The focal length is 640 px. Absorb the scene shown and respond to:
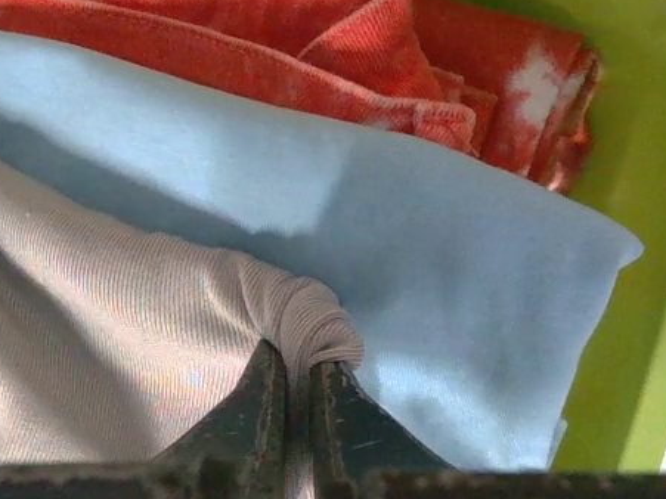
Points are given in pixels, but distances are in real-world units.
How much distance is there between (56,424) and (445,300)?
0.322ft

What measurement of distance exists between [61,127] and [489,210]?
0.354ft

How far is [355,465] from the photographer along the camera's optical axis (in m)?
0.076

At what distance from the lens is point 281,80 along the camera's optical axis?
0.154m

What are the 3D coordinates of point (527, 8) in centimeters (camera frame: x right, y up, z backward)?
(5.2, 6.4, -17.3)

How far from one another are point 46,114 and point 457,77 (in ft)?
0.348

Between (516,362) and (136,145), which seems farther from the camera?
(136,145)

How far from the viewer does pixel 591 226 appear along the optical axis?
123 mm

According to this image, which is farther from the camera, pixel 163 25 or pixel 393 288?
pixel 163 25

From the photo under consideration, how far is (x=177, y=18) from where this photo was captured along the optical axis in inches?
6.77

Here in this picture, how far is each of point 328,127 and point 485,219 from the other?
3.9cm

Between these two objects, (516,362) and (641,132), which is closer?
(516,362)

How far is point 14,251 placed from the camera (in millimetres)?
152

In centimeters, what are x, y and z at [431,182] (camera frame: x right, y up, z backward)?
(2.0, 1.4, -13.3)

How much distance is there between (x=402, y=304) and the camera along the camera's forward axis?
136 millimetres

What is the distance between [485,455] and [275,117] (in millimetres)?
87

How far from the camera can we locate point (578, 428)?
0.155 meters

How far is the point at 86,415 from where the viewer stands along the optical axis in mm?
153

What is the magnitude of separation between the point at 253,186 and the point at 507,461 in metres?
0.081

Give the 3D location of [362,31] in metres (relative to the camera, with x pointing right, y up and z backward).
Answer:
(0.007, 0.051, -0.151)

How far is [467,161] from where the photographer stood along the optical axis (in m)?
0.134
